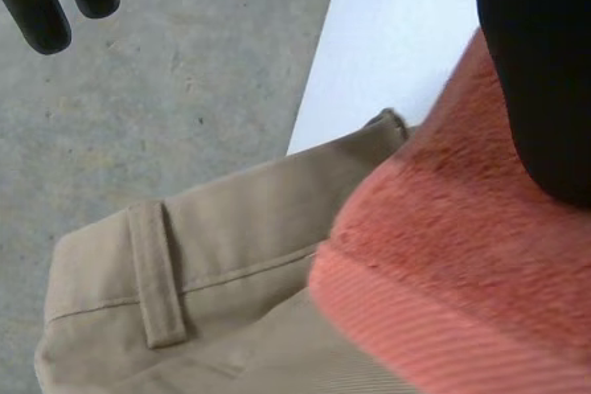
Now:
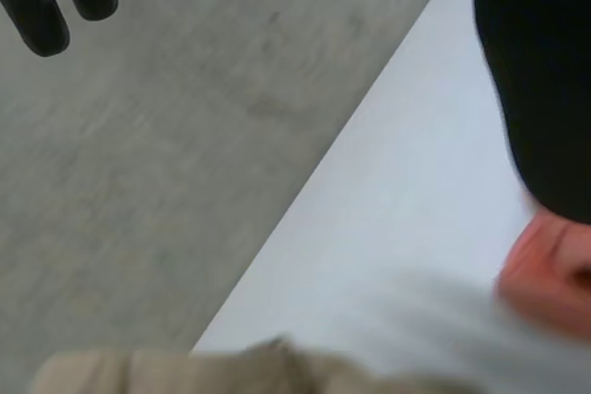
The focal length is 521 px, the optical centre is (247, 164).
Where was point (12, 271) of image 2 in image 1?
[43, 185]
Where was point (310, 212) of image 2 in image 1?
out of view
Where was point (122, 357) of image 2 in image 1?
[158, 205]
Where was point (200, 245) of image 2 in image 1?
[241, 90]
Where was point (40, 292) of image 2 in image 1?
[83, 198]
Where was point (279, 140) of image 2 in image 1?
out of view
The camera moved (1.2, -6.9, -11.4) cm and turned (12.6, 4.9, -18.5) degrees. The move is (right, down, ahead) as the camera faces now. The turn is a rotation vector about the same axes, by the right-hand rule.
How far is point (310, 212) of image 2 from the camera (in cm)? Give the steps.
Same point in image 1: out of view, so can't triangulate
Depth by eye: about 61.6 cm
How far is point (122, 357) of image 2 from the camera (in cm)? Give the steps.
Same point in image 1: (158, 205)
Lens distortion: small
Without the rotation = (158, 205) rotated by (-12.6, -4.9, 18.5) degrees = (80, 284)
Shift in y = 284 - 357 = -73 px
Pixels from centre = 284 - 164 = 120 px
Depth = (focal length * move down - pixels from centre * move ahead) / shift = (521 * (-6.9) - 120 * (-11.4)) / (-73) = (-3594.9 - (-1368)) / (-73) = -2226.9 / (-73) = 30.5 cm
